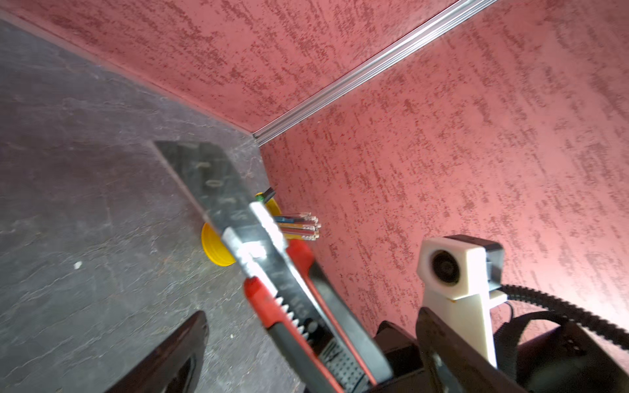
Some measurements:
how far away is the surface at (490, 91) from the camera in this shot
(Unit: cm) Round it.
Roughly 53cm.
Give an estimate of the distance between the utility knife located at (272, 272) and the blade located at (200, 177). (Unit: cm) Round it.
About 4cm apart.
Depth of the blade located at (200, 177) from the viewer, in cm? Round it.
7cm from the camera.
How much extra distance from the camera does the surface at (569, 271) have compared with the surface at (137, 116), in cm? Round it.
10cm farther.
How far away does the utility knife located at (272, 272) sit from the point where this was shot, in cm? Round it.
Its depth is about 9cm.
So how far away from us is the surface at (434, 241) in this picture, in cm? Round it.
Its depth is about 15cm.
Now find how far the surface at (434, 241) is from the surface at (261, 234). (Unit: cm) Round it.
approx 12cm
